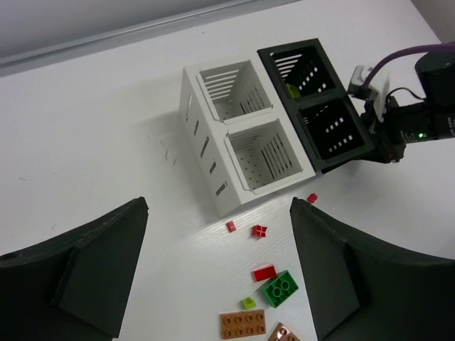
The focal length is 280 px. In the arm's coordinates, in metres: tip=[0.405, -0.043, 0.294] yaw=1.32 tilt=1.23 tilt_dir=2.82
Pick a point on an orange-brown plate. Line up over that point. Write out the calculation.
Orange-brown plate: at (244, 323)
Where the gripper would land: (187, 249)
Gap right in the image: about 0.084 m
Gap up in the image: about -0.102 m
Image right, in the arm's axes = (cos(yaw), sin(yaw)) = (cos(1.32), sin(1.32)) = (0.248, 0.969)
Image up, in the arm's axes = (-sin(yaw), cos(yaw)) = (-0.969, 0.248)
Move = gap right * image right + gap up * image up = 0.084 * (0.248, 0.969) + (-0.102) * (-0.969, 0.248) = (0.120, 0.056) m
New position = tip + move = (0.405, -0.043) + (0.120, 0.056) = (0.525, 0.013) m
Length of the move = sqrt(0.120^2 + 0.056^2) = 0.132 m
Lined up to begin with (within 0.02 m)? 0.132 >= 0.02, so no
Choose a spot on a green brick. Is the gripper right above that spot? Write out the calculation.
Green brick: at (282, 287)
Where the gripper would land: (187, 249)
Gap right in the image: about 0.144 m
Gap up in the image: about -0.055 m
Image right, in the arm's axes = (cos(yaw), sin(yaw)) = (cos(1.32), sin(1.32)) = (0.248, 0.969)
Image up, in the arm's axes = (-sin(yaw), cos(yaw)) = (-0.969, 0.248)
Move = gap right * image right + gap up * image up = 0.144 * (0.248, 0.969) + (-0.055) * (-0.969, 0.248) = (0.089, 0.126) m
New position = tip + move = (0.405, -0.043) + (0.089, 0.126) = (0.494, 0.083) m
Length of the move = sqrt(0.089^2 + 0.126^2) = 0.154 m
Lined up (within 0.02 m)? 0.154 >= 0.02, so no
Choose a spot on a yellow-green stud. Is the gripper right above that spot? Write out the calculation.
Yellow-green stud: at (248, 304)
Where the gripper would land: (187, 249)
Gap right in the image: about 0.092 m
Gap up in the image: about -0.078 m
Image right, in the arm's axes = (cos(yaw), sin(yaw)) = (cos(1.32), sin(1.32)) = (0.248, 0.969)
Image up, in the arm's axes = (-sin(yaw), cos(yaw)) = (-0.969, 0.248)
Move = gap right * image right + gap up * image up = 0.092 * (0.248, 0.969) + (-0.078) * (-0.969, 0.248) = (0.098, 0.070) m
New position = tip + move = (0.405, -0.043) + (0.098, 0.070) = (0.503, 0.027) m
Length of the move = sqrt(0.098^2 + 0.070^2) = 0.120 m
Lined up (within 0.02 m)? 0.120 >= 0.02, so no
